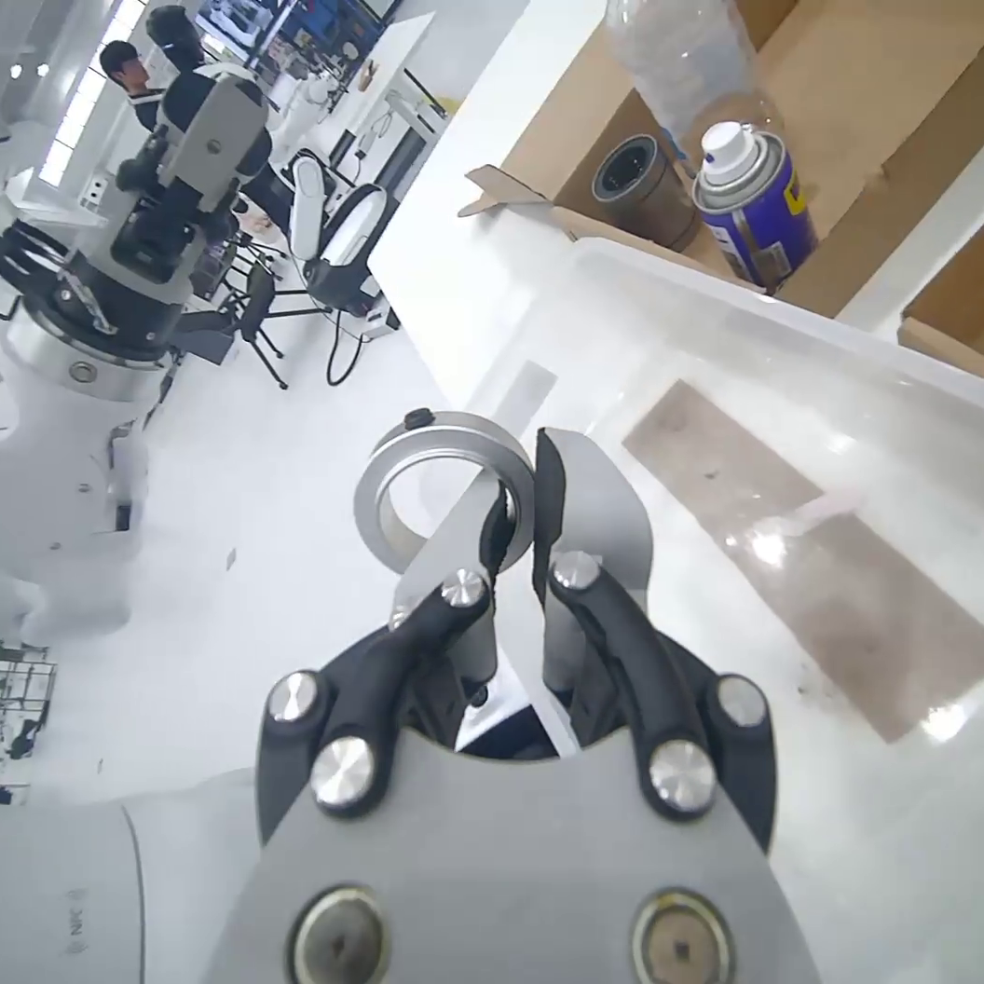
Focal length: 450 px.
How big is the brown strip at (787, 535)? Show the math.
Real span ≈ 21.0 cm
Opposite edges: (657, 405), (953, 701)
Span in the image = √((953 - 657)² + (701 - 405)²) = 419 px
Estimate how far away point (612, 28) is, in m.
0.230
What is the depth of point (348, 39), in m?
3.943
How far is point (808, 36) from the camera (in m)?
0.300
